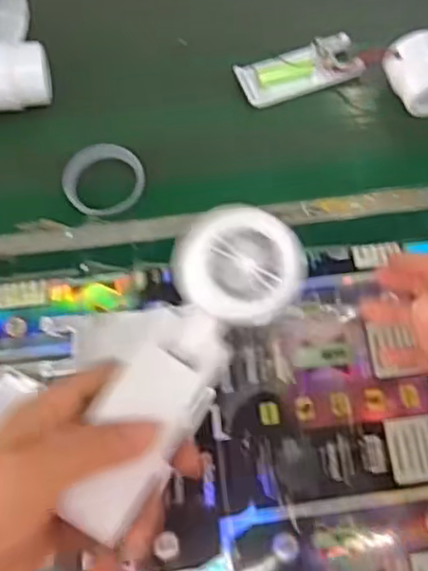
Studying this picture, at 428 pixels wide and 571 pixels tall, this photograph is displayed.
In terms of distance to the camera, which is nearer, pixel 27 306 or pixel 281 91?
pixel 27 306

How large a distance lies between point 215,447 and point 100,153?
0.791 feet

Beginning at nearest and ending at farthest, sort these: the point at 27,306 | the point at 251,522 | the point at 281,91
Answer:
the point at 251,522 < the point at 27,306 < the point at 281,91

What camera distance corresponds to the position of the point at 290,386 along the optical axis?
17.78 inches

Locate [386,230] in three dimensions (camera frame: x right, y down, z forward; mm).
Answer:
(133, -42, 490)

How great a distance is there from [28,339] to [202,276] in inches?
7.35

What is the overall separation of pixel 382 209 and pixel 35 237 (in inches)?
10.43

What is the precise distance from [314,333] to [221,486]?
0.117 meters

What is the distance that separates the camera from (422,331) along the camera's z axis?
1.070 ft

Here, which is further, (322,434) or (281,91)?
(281,91)

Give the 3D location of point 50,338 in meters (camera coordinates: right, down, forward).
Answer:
(-0.108, 0.034, 0.460)

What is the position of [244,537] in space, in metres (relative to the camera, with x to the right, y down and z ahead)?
(0.020, 0.154, 0.425)

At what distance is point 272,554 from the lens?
0.419 metres

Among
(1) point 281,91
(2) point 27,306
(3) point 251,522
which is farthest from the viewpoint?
(1) point 281,91

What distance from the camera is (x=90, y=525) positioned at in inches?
11.72

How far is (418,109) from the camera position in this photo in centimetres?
51.2

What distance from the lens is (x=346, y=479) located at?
42.8cm

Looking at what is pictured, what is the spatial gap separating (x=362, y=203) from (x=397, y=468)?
19.5cm

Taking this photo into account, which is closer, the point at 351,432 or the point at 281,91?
the point at 351,432

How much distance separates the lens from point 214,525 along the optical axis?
0.429 m

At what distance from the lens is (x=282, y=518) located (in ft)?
1.393

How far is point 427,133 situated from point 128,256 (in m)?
0.284

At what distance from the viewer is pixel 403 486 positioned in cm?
42.4
